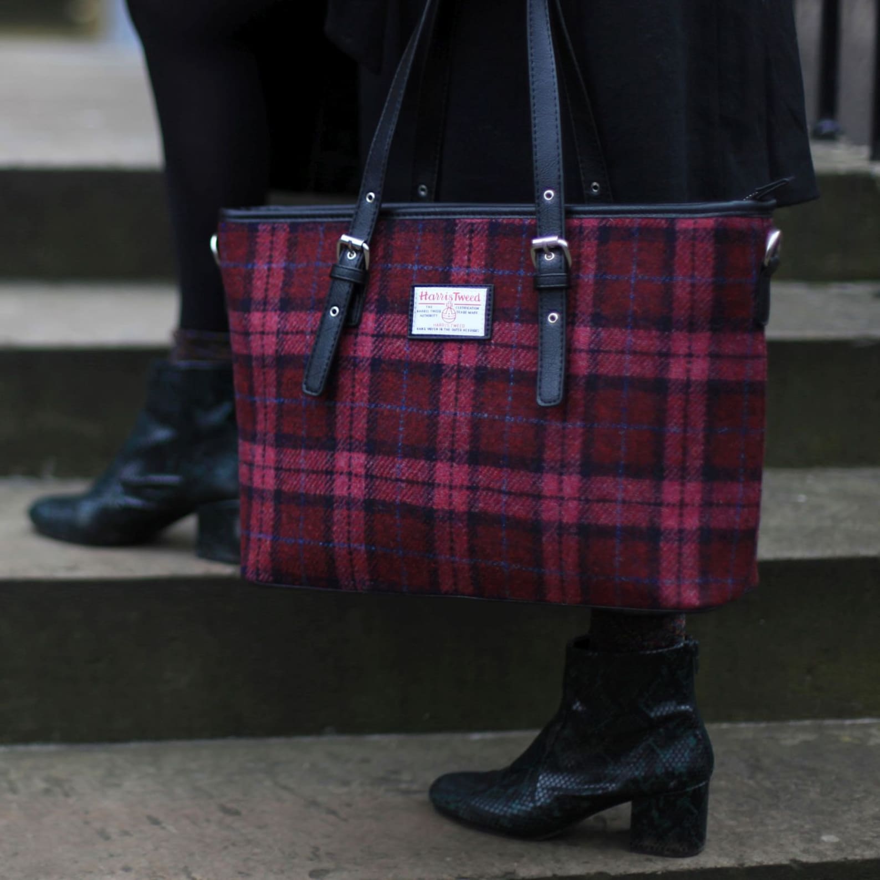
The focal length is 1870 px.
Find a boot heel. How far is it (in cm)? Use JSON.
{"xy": [670, 823], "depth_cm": 156.7}
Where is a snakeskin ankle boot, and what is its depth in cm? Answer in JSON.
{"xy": [604, 757], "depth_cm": 155.3}
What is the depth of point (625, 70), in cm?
144.5
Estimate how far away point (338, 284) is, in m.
1.449
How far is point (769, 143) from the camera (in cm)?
152.0
